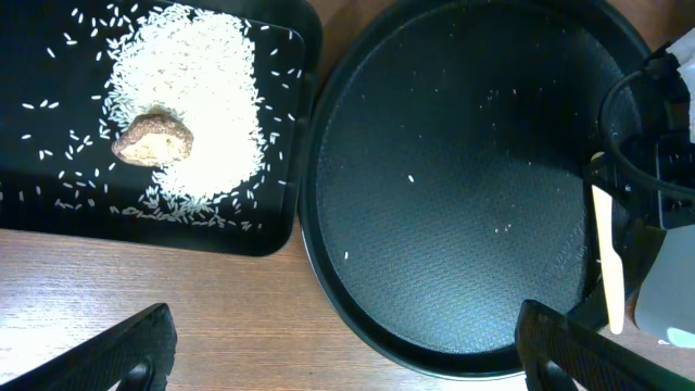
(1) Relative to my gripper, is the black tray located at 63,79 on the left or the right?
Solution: left
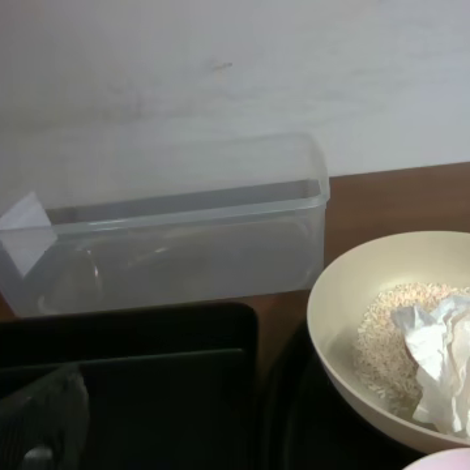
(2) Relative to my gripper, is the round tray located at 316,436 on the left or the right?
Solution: right
